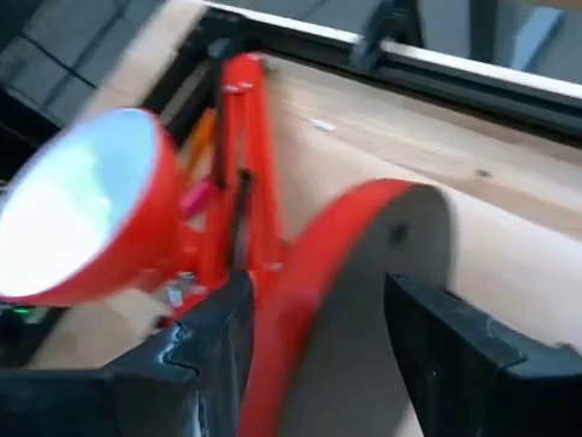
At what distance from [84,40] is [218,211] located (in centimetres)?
226.8

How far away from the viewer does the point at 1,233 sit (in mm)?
205

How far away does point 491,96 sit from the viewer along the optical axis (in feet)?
0.864

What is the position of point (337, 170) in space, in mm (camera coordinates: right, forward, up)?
(36, 304, 37)

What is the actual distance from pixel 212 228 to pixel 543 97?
0.223 meters

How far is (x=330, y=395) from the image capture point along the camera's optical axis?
13.0cm

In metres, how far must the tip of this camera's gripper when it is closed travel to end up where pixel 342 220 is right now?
0.026

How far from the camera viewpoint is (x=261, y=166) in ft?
0.877

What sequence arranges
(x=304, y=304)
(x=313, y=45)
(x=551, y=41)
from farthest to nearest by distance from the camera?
1. (x=551, y=41)
2. (x=313, y=45)
3. (x=304, y=304)

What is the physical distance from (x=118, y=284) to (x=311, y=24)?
11.22 inches

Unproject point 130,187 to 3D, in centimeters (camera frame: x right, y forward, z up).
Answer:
(-8.8, 21.5, 1.7)

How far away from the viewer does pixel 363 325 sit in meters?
0.134

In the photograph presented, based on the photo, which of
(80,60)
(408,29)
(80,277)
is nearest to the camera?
(80,277)

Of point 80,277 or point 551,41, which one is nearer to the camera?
point 80,277

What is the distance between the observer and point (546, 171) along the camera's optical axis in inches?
9.59

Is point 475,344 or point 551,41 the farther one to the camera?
point 551,41

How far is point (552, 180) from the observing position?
0.241m

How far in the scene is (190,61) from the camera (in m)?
0.397

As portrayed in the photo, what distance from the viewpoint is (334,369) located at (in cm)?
12.7

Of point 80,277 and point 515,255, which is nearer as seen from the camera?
point 80,277

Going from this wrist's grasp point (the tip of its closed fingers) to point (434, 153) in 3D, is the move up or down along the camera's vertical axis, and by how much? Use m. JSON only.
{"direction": "up", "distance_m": 0.064}

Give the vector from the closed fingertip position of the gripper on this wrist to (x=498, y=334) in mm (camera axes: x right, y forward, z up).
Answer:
(28, -39, -2)

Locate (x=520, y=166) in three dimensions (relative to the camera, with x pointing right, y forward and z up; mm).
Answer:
(145, 250, 33)

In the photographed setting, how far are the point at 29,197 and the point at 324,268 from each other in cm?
18.8

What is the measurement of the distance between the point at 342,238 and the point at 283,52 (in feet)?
0.974

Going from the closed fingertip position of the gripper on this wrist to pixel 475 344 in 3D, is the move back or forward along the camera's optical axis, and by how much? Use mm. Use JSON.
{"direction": "back", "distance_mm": 43}

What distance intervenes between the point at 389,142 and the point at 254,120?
0.333 ft
